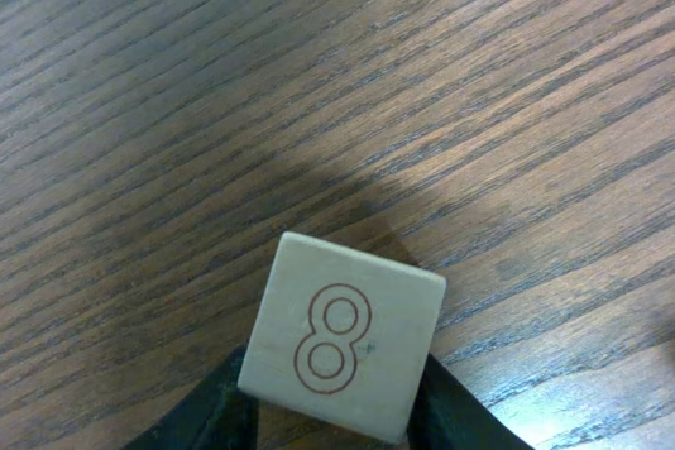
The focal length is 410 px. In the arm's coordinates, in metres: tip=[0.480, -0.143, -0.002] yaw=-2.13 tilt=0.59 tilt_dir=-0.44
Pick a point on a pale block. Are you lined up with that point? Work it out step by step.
Pale block: pixel (340, 341)
Where the gripper would land: (326, 368)
Gap right in the image ≈ 0.004 m
Gap up in the image ≈ 0.010 m
Image right, in the arm's axes = (cos(yaw), sin(yaw)) = (cos(-2.13), sin(-2.13)) = (-0.531, -0.848)
Image up, in the arm's axes = (-sin(yaw), cos(yaw)) = (0.848, -0.531)
Move = gap right * image right + gap up * image up = 0.004 * (-0.531, -0.848) + 0.010 * (0.848, -0.531) = (0.006, -0.009) m
Target = tip + move = (0.480, -0.143) + (0.006, -0.009) = (0.486, -0.152) m
Length of the move = sqrt(0.006^2 + (-0.009)^2) = 0.011 m
Lined up (within 0.02 m)? 0.011 < 0.02, so yes
